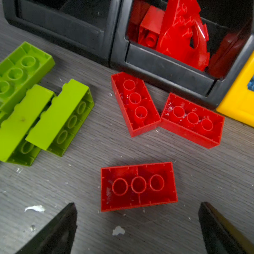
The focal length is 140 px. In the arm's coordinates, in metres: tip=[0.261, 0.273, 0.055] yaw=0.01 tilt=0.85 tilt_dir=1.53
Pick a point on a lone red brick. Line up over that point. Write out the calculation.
Lone red brick: pixel (138, 187)
Going straight down, the gripper lands at: (135, 205)
Gap right in the image ≈ 0.002 m
Gap up in the image ≈ 0.013 m
Image right, in the arm's axes = (cos(yaw), sin(yaw)) = (cos(0.01), sin(0.01)) = (1.000, 0.010)
Image up, in the arm's axes = (-sin(yaw), cos(yaw)) = (-0.010, 1.000)
Move = gap right × image right + gap up × image up = 0.002 × (1.000, 0.010) + 0.013 × (-0.010, 1.000) = (0.002, 0.013) m
Goal = tip + move = (0.261, 0.273) + (0.002, 0.013) = (0.263, 0.286) m
Length of the move = √(0.002² + 0.013²) = 0.013 m
Lined up already (within 0.02 m)? 0.013 < 0.02, so yes
